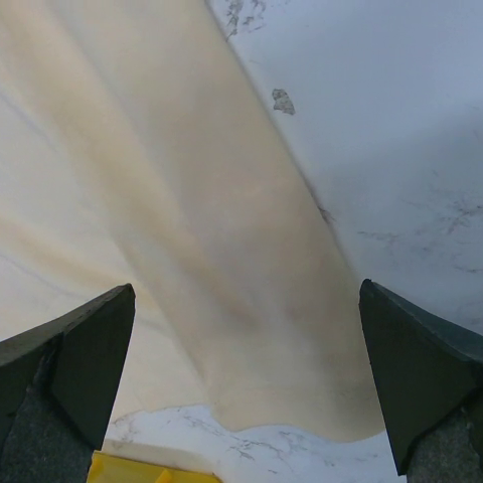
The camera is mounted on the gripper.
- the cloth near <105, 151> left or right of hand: left
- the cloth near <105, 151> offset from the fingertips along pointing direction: 9 cm
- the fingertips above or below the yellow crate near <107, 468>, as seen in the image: above
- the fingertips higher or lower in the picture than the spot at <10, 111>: lower
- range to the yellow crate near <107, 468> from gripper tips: 36 cm
